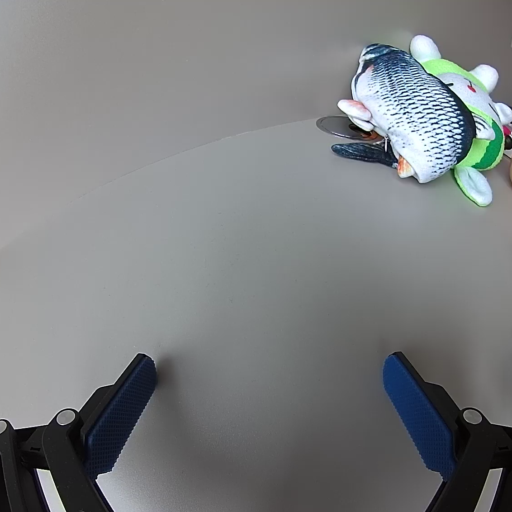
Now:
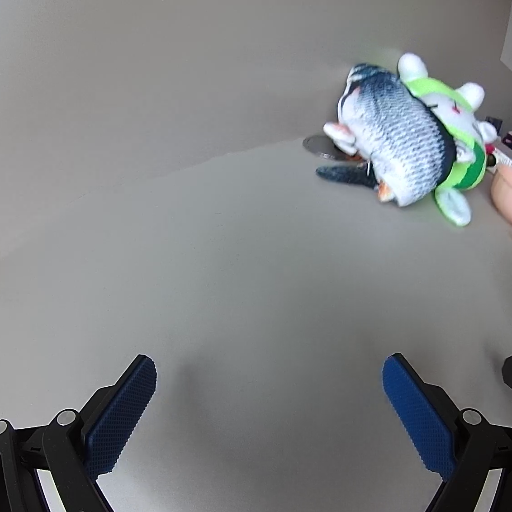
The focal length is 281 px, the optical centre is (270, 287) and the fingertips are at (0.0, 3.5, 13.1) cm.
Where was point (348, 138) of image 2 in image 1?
[363, 114]
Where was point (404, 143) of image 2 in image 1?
[422, 118]
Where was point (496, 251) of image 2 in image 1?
out of view
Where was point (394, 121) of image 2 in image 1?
[410, 97]
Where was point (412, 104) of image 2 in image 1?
[428, 80]
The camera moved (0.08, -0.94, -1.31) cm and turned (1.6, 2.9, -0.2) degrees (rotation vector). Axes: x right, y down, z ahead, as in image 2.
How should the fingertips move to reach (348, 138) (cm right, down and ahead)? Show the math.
Same point in image 1: (363, 114)
Lens distortion: too large to triangulate
Depth by eye ≈ 22.6 cm
Right of the camera ≈ 7.2 cm
Down from the camera ≈ -13.8 cm
From the fingertips = (right, down, depth) − fingertips = (7.2, -13.8, 22.6) − (0.0, 3.5, 13.1) = (7.2, -17.3, 9.5) cm
If I closed now, would that point be between the fingertips? no
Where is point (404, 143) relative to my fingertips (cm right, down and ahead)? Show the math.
Same point in image 1: (422, 118)
Lens distortion: too large to triangulate
Depth by eye ≈ 19.2 cm
Right of the camera ≈ 11.2 cm
Down from the camera ≈ -12.0 cm
From the fingertips = (right, down, depth) − fingertips = (11.2, -12.0, 19.2) − (0.0, 3.5, 13.1) = (11.2, -15.5, 6.1) cm
If I closed now, would that point be between the fingertips? no
